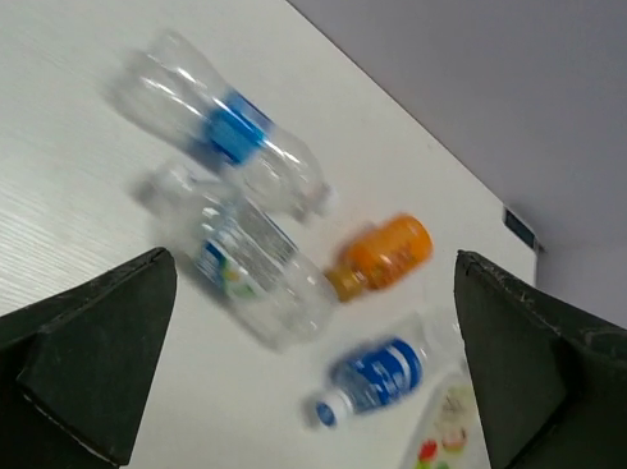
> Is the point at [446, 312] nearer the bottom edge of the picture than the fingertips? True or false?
true
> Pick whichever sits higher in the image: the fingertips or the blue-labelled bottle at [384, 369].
the fingertips
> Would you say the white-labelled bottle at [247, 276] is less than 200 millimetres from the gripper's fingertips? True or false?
false
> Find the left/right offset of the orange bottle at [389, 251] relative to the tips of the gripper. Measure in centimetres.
right 6.5 centimetres
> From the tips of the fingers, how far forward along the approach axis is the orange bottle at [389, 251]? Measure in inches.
~8.5 inches
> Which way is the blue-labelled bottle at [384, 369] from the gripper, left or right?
right
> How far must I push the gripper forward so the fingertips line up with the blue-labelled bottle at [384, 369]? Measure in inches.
~4.2 inches
